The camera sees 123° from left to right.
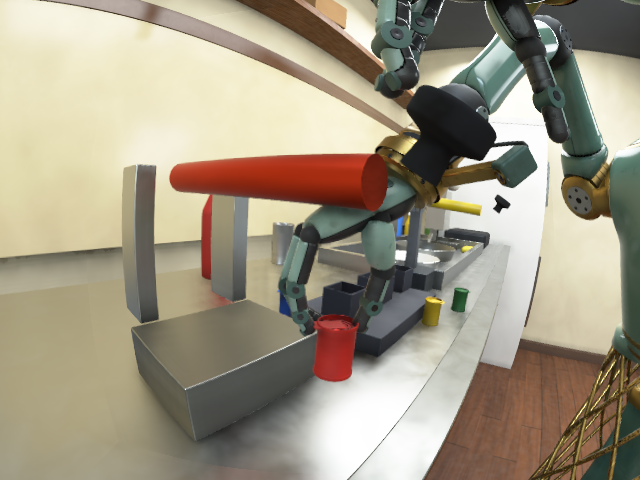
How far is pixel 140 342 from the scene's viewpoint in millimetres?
245

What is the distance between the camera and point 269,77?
1190 mm

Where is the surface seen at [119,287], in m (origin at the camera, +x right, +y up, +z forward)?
(-0.424, -0.100, 0.526)

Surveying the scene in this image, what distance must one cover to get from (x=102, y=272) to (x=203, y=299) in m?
0.593

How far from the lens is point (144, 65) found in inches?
29.64

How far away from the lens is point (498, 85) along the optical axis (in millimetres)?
202

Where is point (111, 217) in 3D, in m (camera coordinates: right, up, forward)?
(-0.658, 0.071, 0.779)

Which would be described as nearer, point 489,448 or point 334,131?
point 489,448

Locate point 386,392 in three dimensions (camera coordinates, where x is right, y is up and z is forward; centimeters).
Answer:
(7.4, -16.9, 29.5)

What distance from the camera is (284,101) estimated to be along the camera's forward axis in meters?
1.289

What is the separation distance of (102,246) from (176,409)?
800 millimetres

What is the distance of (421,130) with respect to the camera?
147 mm

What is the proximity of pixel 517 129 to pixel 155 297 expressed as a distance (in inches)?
88.10

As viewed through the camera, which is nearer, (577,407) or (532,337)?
(577,407)

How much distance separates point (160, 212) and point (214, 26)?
75.7 cm

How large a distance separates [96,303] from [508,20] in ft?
2.115

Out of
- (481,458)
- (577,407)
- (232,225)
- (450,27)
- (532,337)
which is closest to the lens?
(232,225)

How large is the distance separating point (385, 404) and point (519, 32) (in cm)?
33.0

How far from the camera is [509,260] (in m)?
1.783

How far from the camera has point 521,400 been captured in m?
1.384

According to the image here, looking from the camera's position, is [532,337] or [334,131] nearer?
[334,131]

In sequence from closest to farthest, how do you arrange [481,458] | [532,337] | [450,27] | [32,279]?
[32,279] → [481,458] → [450,27] → [532,337]

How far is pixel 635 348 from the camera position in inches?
7.93
